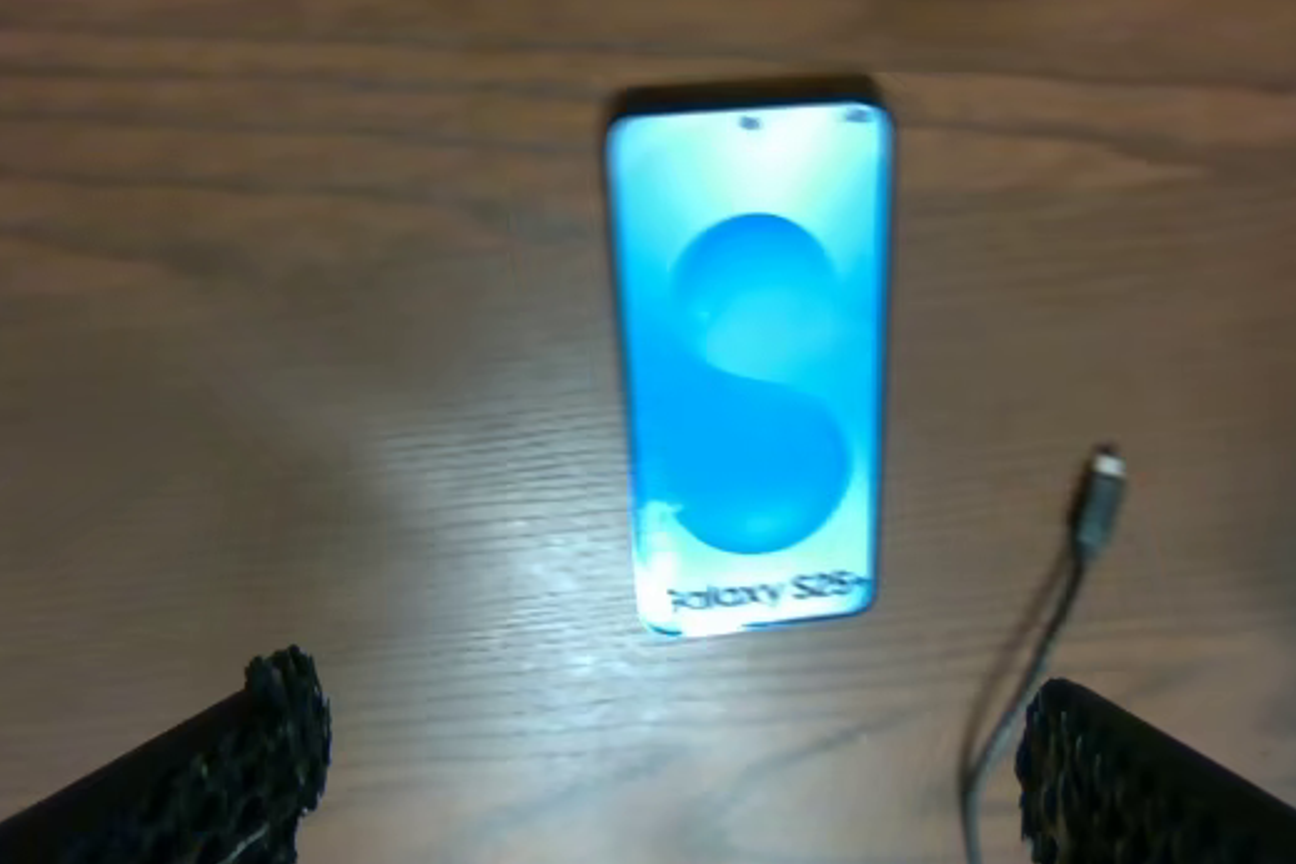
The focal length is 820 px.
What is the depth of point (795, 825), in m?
0.306
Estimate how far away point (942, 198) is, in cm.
22.5
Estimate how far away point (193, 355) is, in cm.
21.7
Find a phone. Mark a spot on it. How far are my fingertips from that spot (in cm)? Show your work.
Where the fingertips would meet: pixel (663, 730), depth ≈ 9.5 cm
Phone: pixel (747, 163), depth ≈ 20.7 cm
Ahead = object depth - fingertip depth = 20.7 - 9.5 = 11.2 cm
Right of the fingertips ≈ 2.0 cm
Down from the fingertips ≈ -10.5 cm
Straight-line distance = sqrt(ahead^2 + right^2 + down^2) = sqrt(11.2^2 + 2.0^2 + (-10.5)^2) = 15.5 cm
